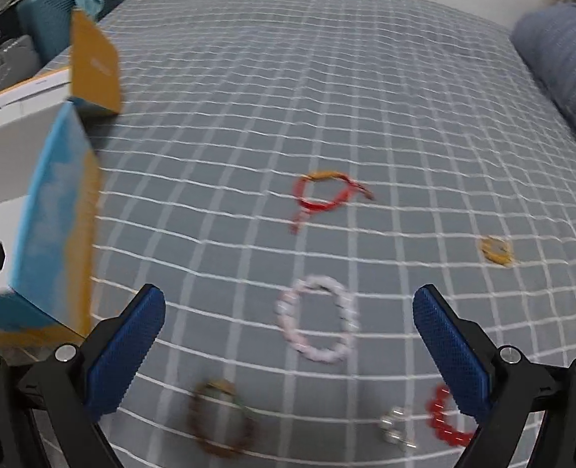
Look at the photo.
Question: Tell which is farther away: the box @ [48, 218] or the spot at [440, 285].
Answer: The more distant is the spot at [440, 285].

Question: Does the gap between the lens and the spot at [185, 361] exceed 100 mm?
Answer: yes

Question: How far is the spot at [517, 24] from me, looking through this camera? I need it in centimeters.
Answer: 60.2 cm or so.

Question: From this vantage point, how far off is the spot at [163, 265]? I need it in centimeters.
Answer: The camera is 27.9 cm from the spot at [163, 265].

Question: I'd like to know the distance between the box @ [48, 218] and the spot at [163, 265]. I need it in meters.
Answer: Approximately 0.118 m.

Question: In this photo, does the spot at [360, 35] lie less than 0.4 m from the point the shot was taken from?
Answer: no

